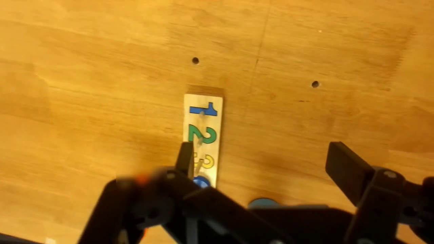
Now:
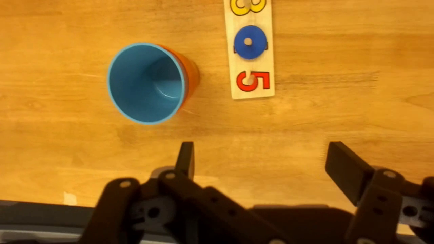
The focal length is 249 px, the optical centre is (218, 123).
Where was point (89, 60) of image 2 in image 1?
[73, 160]
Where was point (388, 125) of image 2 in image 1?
out of view
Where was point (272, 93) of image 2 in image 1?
hidden
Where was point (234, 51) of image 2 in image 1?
hidden
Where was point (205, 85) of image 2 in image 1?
hidden
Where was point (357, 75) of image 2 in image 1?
hidden
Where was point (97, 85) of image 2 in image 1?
[79, 177]
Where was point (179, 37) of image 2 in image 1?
[147, 164]
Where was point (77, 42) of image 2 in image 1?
[65, 146]
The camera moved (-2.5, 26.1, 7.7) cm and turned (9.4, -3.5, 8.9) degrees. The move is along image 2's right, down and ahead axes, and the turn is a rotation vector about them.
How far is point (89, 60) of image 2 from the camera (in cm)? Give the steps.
In image 1: (73, 160)
Lens distortion: small
Without the rotation = (73, 160) rotated by (-9.4, 3.5, -8.9) degrees = (97, 223)
Parallax in y = 223 − 60 = 163 px
Pixels from centre = 223 − 123 = 100 px
Depth = (focal length × move down − pixels from centre × move ahead) ÷ parallax = (249 × 26.1 − 100 × 7.7) ÷ 163 = (6498.9 − 770) ÷ 163 = 5728.9 ÷ 163 = 35.1 cm
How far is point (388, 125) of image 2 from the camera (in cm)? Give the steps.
In image 1: out of view, so can't triangulate
Depth by eye ≈ 31.1 cm
